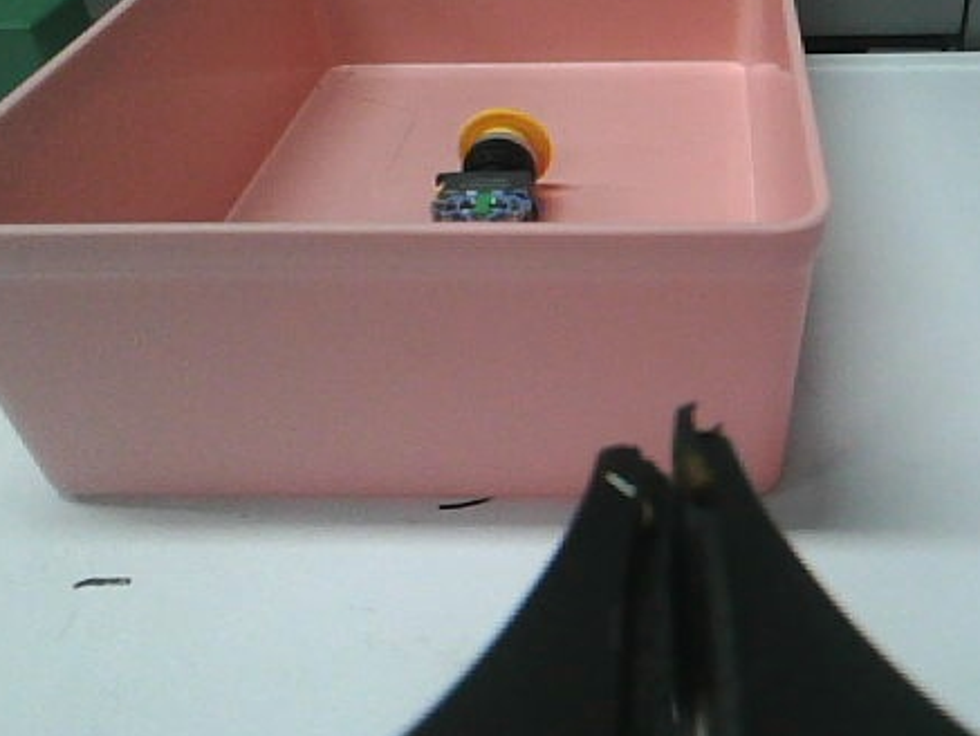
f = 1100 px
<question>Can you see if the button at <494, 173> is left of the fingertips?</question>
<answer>Yes</answer>
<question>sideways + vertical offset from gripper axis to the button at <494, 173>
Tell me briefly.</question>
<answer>It's 6 cm left and 6 cm down.</answer>
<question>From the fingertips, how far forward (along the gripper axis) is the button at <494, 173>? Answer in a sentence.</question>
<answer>In the pointing direction, the distance still to close between the jaws and the button at <494, 173> is 30 cm.</answer>
